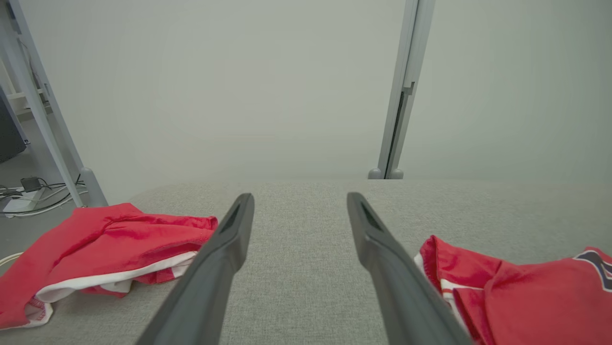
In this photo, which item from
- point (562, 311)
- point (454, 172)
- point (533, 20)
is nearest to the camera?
point (562, 311)

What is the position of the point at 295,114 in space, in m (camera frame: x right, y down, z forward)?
(-0.034, -0.202, 0.685)

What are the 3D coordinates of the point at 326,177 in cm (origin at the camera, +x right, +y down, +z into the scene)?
(6.6, -2.1, 77.5)

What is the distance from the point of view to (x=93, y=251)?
0.210 metres

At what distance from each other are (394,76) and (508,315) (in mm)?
619

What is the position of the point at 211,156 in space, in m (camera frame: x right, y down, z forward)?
(-0.305, -0.086, 0.747)

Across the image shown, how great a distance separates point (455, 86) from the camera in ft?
2.107

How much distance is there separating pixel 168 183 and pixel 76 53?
0.428 m

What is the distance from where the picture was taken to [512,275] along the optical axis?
0.189 metres

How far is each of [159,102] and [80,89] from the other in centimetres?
22.7

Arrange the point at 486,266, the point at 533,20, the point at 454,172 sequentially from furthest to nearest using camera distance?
the point at 454,172 > the point at 533,20 > the point at 486,266

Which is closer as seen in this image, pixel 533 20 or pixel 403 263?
pixel 403 263

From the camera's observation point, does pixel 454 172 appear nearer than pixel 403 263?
No

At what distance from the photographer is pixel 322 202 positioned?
1.187ft

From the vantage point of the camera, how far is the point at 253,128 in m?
0.704

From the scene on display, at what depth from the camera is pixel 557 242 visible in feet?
0.900

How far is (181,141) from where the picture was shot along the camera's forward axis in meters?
0.720

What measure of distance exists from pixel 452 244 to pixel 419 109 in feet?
1.705

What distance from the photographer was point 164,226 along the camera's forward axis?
0.244 m

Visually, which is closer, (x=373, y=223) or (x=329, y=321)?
(x=373, y=223)

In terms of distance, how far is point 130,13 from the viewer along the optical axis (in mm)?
553

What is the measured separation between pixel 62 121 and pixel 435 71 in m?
1.102

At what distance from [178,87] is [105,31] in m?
0.215
